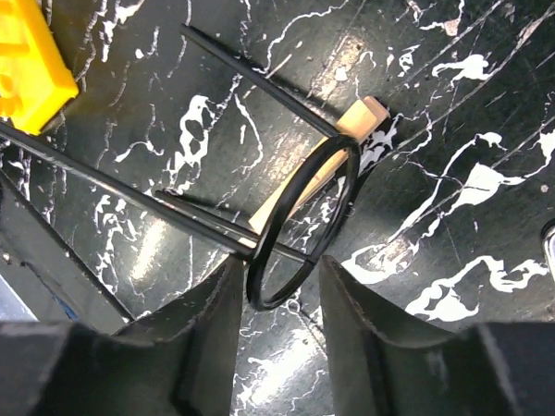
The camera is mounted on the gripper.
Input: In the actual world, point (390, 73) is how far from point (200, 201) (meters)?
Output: 0.138 meters
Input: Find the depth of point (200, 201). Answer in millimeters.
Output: 237 millimeters
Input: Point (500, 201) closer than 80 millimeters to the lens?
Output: no
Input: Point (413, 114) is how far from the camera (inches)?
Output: 6.3 inches
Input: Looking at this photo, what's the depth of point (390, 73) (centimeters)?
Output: 16.0 centimeters
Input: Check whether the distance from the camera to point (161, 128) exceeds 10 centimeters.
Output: yes
